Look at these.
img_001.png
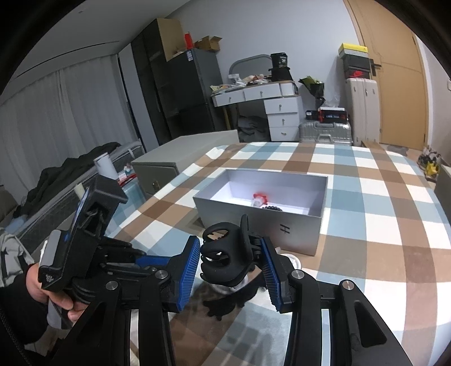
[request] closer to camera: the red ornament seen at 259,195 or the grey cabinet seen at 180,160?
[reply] red ornament
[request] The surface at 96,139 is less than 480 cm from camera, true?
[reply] Yes
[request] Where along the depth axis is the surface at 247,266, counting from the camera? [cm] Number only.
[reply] 11.1
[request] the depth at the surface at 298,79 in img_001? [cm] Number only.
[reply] 157.1
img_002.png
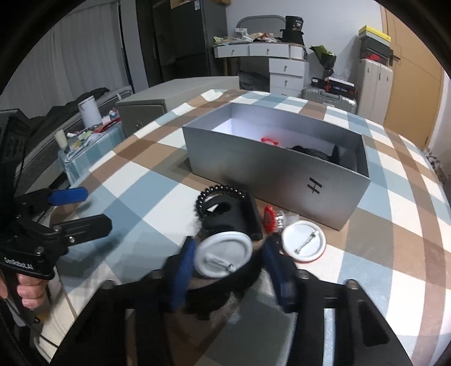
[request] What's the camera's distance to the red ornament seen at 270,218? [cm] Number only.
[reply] 14.0
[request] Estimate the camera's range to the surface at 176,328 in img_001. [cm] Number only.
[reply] 14.5
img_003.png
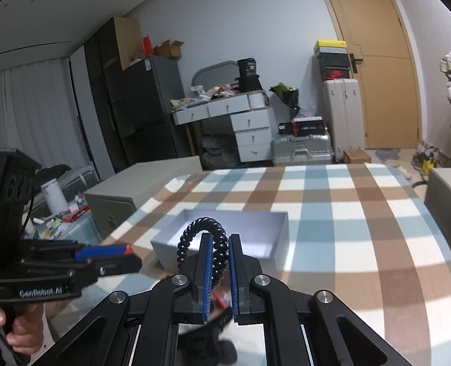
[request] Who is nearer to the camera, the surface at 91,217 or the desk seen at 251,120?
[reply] surface at 91,217
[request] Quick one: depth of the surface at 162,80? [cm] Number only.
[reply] 192.9
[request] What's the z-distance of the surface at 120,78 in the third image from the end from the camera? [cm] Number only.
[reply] 219.1
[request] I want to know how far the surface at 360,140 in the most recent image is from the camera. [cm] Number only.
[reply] 138.3
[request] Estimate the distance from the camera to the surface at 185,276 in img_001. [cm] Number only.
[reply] 7.9
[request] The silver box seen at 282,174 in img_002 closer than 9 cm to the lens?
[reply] No
